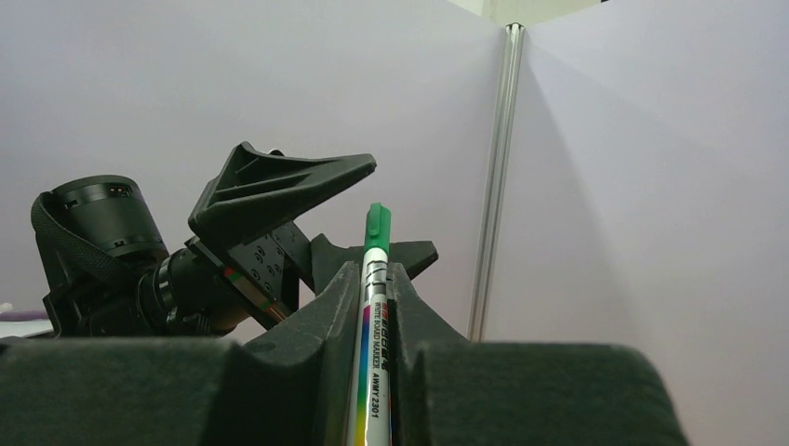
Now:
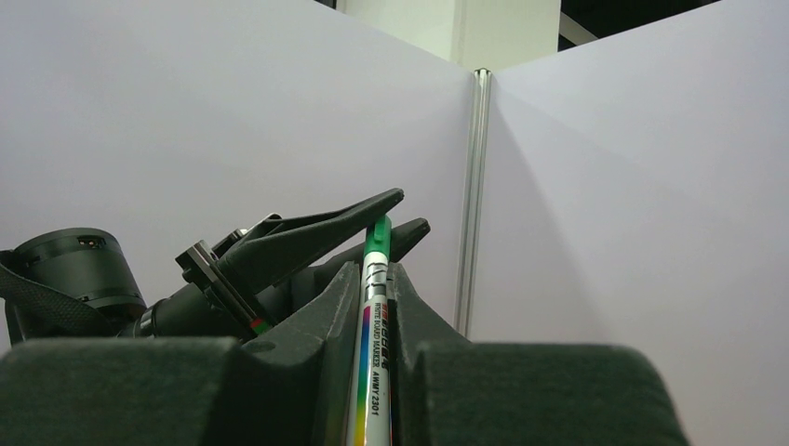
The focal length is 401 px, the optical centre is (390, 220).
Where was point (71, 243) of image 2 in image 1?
[101, 190]
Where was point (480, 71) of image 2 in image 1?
[512, 25]
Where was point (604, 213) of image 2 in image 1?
[634, 177]
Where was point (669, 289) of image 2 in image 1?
[697, 257]
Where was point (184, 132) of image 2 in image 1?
[209, 90]
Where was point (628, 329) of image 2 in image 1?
[651, 296]
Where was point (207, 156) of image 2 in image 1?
[231, 114]
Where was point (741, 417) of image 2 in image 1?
[762, 387]
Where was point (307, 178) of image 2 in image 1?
[330, 138]
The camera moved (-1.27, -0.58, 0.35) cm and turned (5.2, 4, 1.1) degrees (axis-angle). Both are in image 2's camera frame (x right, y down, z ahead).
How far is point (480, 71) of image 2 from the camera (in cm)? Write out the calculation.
Same point in image 1: (512, 25)
Lens distortion: small
Corrected for the turn = (512, 25) rotated by (-5.2, -4, -1.1) degrees = (475, 69)
Shift in x = 475 - 480 = -5 px, too small to triangulate
Depth by eye ≈ 92.0 cm
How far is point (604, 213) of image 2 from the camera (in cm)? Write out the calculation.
Same point in image 1: (634, 177)
Lens distortion: small
Corrected for the turn = (634, 177) rotated by (-5.2, -4, -1.1) degrees = (595, 210)
Shift in x = 595 - 604 = -9 px, too small to triangulate
Depth by eye ≈ 71.3 cm
